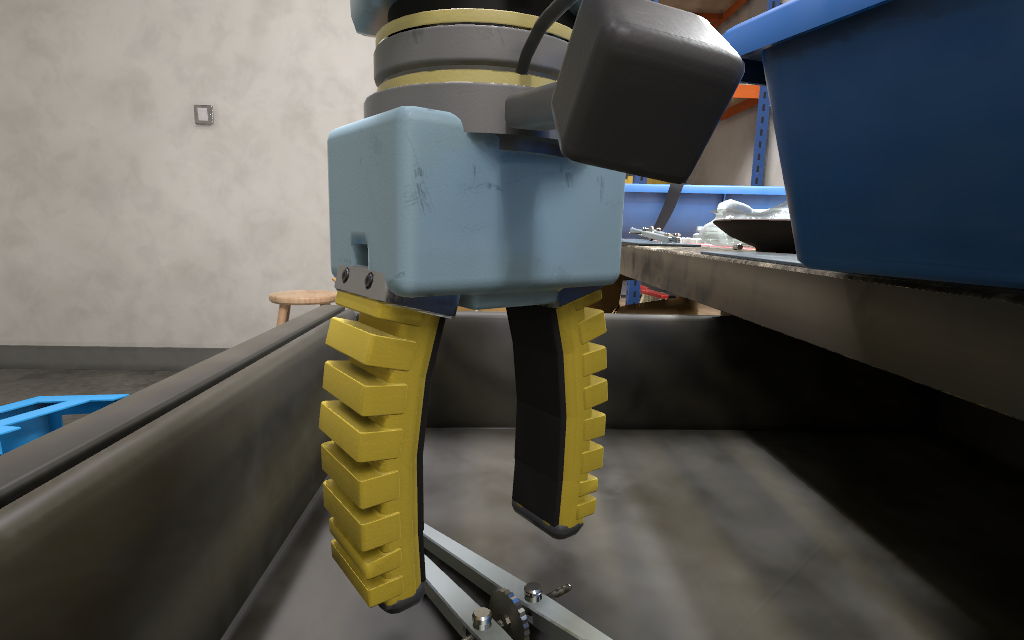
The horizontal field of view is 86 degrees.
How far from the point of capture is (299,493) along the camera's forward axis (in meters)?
0.25

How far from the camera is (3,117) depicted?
8.342 feet

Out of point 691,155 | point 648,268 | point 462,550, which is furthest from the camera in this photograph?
point 648,268

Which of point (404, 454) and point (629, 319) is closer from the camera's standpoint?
point (404, 454)

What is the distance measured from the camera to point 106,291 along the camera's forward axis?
269.4 centimetres

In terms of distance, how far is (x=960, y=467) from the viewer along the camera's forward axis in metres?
0.33

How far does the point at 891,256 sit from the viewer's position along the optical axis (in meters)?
0.18

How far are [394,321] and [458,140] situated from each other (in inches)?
1.92

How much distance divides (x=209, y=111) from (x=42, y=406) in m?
1.62

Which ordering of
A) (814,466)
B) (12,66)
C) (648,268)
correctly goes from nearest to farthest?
(814,466) → (648,268) → (12,66)

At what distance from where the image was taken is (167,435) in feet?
0.49

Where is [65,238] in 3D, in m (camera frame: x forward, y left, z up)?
(2.644, 2.159, 0.394)

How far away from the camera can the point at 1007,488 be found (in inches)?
11.79

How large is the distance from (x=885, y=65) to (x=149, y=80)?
315.2 cm

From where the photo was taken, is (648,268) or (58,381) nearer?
(648,268)

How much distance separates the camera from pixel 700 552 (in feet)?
0.76

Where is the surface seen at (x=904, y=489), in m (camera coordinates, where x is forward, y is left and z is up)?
(0.295, -0.212, -0.092)

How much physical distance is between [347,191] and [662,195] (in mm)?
822

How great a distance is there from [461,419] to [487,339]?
0.06 metres

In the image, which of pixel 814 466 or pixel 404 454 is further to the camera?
pixel 814 466

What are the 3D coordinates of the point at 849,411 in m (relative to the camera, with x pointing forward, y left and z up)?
(0.379, -0.234, -0.063)

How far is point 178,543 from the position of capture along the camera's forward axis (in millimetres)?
153

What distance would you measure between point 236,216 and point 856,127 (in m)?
2.91
